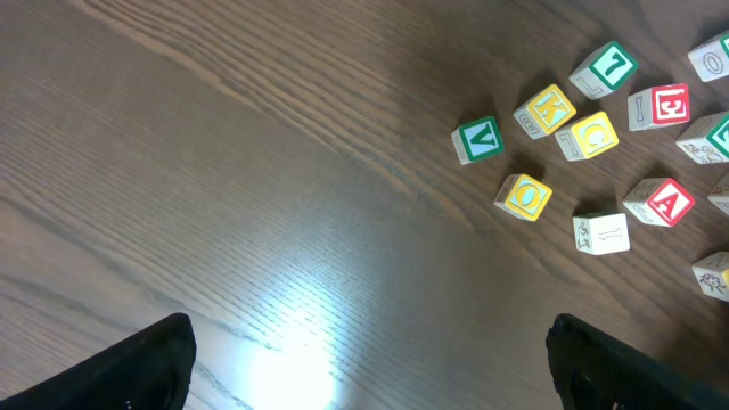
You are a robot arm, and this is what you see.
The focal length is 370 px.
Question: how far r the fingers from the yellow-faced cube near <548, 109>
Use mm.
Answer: Distance is 270 millimeters.

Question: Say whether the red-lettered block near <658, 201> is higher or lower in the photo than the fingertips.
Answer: In the photo, the red-lettered block near <658, 201> appears higher than the fingertips.

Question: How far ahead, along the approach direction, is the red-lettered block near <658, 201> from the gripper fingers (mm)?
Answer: Around 196 millimeters forward.

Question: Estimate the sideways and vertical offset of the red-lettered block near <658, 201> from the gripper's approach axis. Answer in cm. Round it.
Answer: The gripper should go 23 centimeters to the right and 5 centimeters down.

